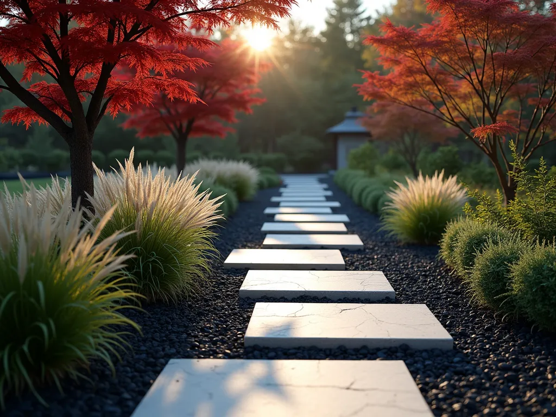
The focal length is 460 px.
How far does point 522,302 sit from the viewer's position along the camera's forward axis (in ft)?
9.21

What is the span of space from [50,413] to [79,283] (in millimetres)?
569

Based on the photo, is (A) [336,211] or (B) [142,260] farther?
(A) [336,211]

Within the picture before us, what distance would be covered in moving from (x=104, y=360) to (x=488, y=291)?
2529mm

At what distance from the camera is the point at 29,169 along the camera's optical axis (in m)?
21.5

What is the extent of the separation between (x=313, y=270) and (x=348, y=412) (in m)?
2.56

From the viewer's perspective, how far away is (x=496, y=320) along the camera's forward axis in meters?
3.14

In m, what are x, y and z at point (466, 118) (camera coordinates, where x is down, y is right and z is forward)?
(-1.21, 2.52, 6.13)

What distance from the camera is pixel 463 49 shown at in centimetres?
552

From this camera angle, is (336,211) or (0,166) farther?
(0,166)

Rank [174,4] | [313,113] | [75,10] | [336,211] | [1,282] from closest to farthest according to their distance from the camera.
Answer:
[1,282] → [75,10] → [174,4] → [336,211] → [313,113]

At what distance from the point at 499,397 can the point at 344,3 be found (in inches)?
1388

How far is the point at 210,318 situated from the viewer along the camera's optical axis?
125 inches

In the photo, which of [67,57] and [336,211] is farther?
[336,211]

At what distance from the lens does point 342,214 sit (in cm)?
845

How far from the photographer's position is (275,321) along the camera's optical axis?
297 cm

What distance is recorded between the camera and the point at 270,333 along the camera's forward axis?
276 centimetres

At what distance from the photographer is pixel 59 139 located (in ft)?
83.4

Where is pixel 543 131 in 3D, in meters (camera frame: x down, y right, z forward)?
(-0.94, 3.24, 5.58)

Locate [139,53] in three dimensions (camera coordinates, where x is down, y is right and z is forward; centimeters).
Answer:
(-115, -103, 340)

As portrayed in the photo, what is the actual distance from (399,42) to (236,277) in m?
3.46

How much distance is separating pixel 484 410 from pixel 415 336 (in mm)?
712

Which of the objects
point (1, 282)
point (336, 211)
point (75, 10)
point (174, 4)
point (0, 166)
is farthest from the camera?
point (0, 166)
